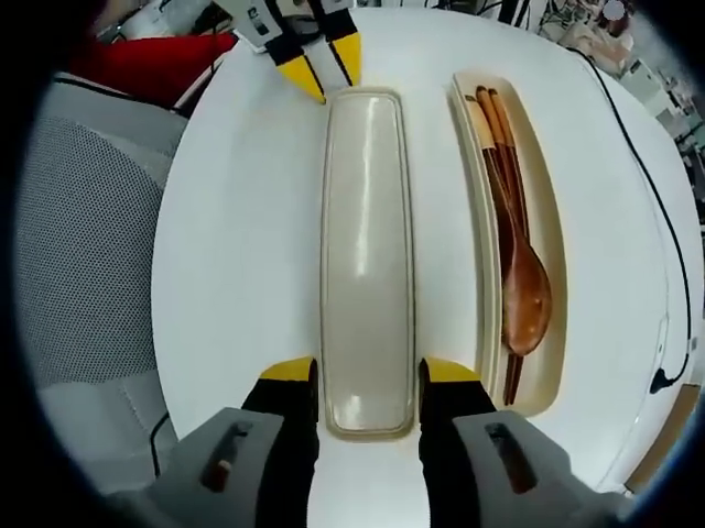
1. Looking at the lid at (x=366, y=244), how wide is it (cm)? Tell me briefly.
Probably around 5.0 centimeters.
